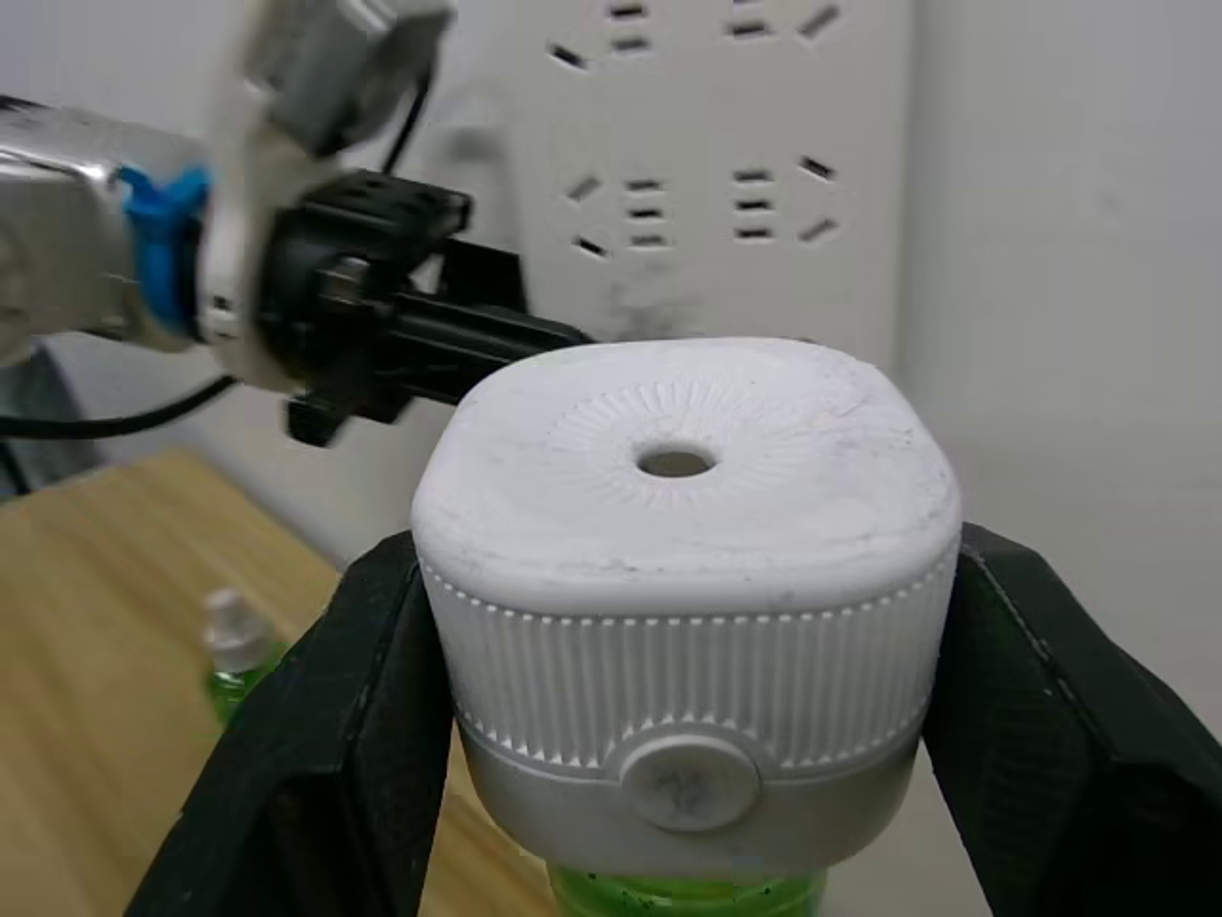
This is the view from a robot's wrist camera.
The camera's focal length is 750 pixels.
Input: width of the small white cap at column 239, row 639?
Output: roughly 3.0 centimeters
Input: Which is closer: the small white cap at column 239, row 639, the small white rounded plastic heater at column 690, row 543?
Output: The nearer one is the small white rounded plastic heater.
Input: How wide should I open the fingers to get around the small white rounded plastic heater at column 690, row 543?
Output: About 4.9 centimeters across.
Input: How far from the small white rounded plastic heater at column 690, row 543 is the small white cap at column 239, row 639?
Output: approx 35.4 centimeters
